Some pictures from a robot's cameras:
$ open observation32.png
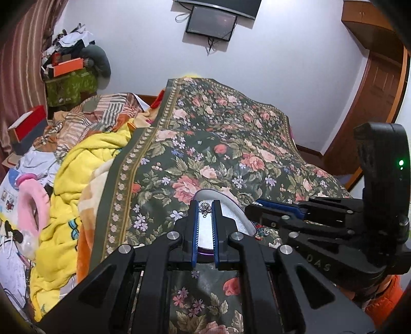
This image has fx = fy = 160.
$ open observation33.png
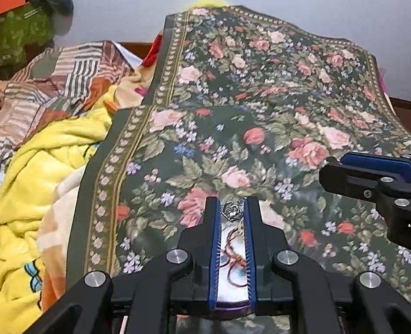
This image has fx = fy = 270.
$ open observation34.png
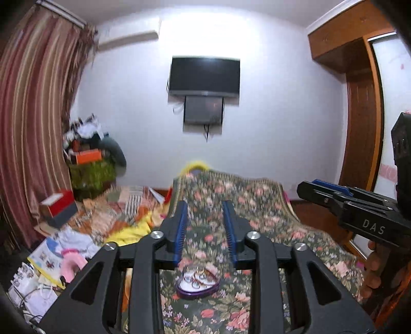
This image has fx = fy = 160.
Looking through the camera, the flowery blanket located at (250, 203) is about 34.9 in away.
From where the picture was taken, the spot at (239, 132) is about 66.5 in away.
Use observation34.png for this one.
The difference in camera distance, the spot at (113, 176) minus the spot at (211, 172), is 23.3 in.
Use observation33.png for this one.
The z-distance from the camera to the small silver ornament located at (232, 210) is 10.2 in.
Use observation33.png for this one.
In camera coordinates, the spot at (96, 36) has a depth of 57.2 in.
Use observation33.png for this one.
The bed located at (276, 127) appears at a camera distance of 14.2 in.
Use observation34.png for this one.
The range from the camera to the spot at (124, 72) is 57.9 in.
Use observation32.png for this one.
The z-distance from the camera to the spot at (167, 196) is 9.5 in.
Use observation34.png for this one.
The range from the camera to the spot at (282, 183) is 73.3 in.
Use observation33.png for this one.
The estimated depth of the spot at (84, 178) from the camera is 12.3 in.
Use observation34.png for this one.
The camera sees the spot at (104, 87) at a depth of 58.8 in.
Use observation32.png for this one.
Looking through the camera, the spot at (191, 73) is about 52.6 in away.
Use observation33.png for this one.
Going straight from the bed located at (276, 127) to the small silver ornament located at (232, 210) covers 6.2 in.
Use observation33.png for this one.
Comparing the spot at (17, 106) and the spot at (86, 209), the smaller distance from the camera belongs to the spot at (86, 209).
